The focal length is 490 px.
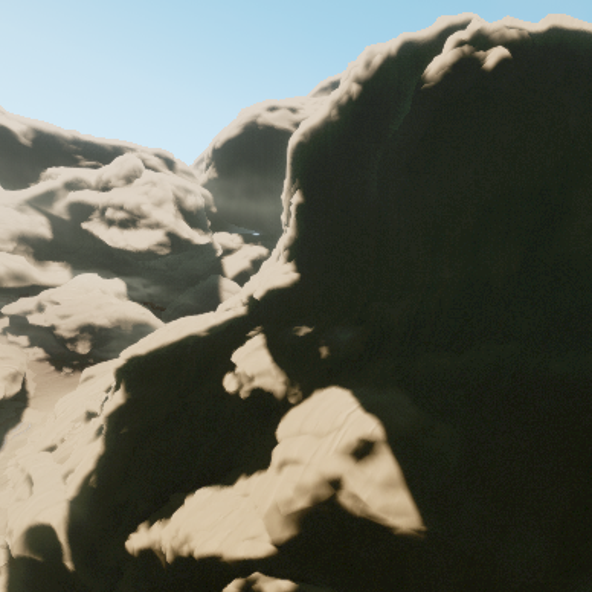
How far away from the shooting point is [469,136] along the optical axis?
2831cm

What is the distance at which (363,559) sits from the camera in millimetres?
23903

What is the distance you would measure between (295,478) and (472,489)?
942 cm

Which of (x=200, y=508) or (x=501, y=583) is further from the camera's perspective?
(x=200, y=508)

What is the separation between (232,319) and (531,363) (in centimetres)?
2049

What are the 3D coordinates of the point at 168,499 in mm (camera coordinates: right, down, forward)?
(-7869, 12900, 31554)

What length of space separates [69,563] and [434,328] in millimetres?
28327

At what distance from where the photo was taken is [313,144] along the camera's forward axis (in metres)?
34.6

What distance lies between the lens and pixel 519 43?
2785cm

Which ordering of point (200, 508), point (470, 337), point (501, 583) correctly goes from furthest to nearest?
point (470, 337) → point (200, 508) → point (501, 583)

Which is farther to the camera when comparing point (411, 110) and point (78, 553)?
point (78, 553)

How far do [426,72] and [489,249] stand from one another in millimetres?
11875

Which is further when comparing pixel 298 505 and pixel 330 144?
pixel 330 144

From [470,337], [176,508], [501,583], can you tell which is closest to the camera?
[501,583]

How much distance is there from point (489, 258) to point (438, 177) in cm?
681

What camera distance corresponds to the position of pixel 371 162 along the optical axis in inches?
1318

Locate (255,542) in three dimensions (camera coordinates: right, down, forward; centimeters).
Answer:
(-193, 1258, 2500)

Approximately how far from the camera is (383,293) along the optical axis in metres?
36.0

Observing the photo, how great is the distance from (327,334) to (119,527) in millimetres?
17978

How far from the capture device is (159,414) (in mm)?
33280

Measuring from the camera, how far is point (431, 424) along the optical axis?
27.4m

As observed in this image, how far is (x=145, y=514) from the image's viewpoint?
31320 mm

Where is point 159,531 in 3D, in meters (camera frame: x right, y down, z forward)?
(-7.57, 13.37, 28.29)
